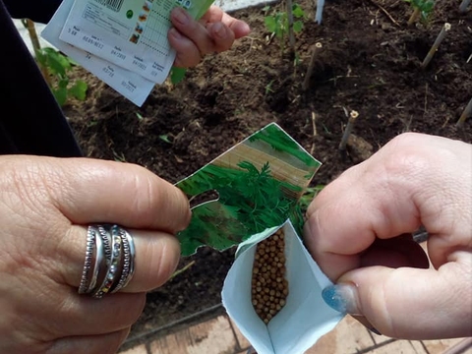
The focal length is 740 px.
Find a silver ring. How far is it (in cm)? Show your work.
Pixel: (107, 261)
Edges: (97, 298), (115, 225)
Size in pixels = √((115 − 97)² + (298 − 225)²) = 75 px
True size ≈ 2.2 cm
Depth = focal length × true size ÷ size in pixels = 740 × 2.2 ÷ 75 = 21.7 cm
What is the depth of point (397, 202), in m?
0.23
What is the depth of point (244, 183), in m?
0.24
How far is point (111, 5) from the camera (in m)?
0.32
